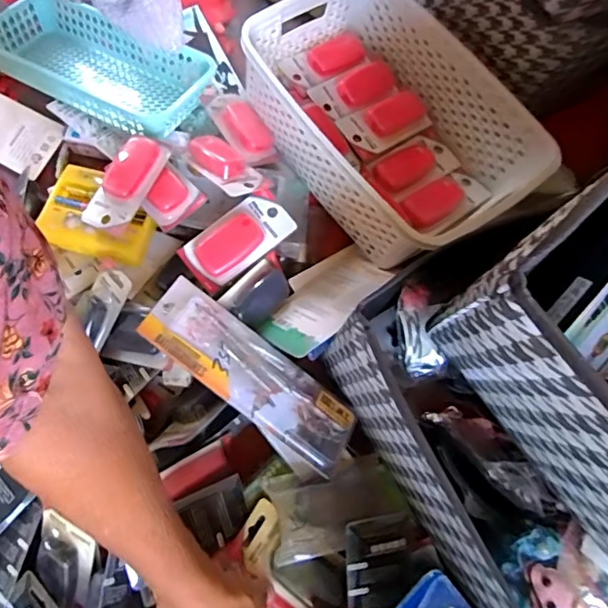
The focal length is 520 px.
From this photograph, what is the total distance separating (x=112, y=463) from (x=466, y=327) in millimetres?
217

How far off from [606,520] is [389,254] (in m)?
0.267

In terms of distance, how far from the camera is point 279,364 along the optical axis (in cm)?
48.3

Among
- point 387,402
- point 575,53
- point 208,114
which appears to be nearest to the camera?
point 387,402

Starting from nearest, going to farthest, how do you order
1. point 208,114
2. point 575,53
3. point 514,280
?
point 514,280
point 575,53
point 208,114

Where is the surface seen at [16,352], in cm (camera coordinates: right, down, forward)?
(-13.0, 2.2, 21.7)

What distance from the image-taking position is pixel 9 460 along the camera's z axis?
0.250 meters

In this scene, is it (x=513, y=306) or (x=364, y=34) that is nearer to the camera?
(x=513, y=306)

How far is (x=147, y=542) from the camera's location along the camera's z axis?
12.20 inches

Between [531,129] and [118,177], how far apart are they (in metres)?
0.406

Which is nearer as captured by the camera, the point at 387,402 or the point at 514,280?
the point at 514,280

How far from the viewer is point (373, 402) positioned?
0.429 metres

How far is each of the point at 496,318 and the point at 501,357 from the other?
34mm

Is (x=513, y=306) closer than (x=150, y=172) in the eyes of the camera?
Yes

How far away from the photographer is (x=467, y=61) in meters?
0.543

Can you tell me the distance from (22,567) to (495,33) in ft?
2.193

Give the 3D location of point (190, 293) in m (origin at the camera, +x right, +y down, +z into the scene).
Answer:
(-0.109, -0.012, 0.471)

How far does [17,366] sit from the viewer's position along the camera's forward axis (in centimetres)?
22.0

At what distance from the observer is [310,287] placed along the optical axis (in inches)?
21.19

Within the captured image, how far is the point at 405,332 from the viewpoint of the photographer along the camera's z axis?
18.09 inches

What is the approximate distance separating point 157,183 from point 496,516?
399 millimetres

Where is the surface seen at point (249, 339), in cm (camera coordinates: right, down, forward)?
(-5.4, 3.0, 47.7)

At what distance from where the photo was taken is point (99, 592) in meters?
0.411
